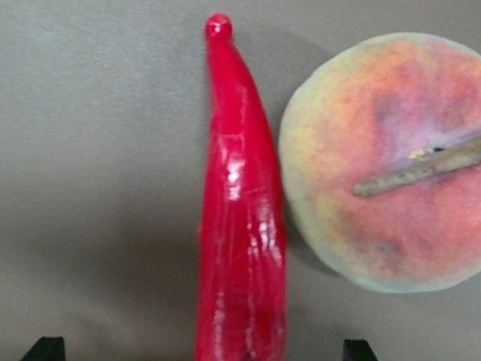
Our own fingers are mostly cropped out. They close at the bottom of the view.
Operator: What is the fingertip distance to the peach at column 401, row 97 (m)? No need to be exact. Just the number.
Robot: 0.10
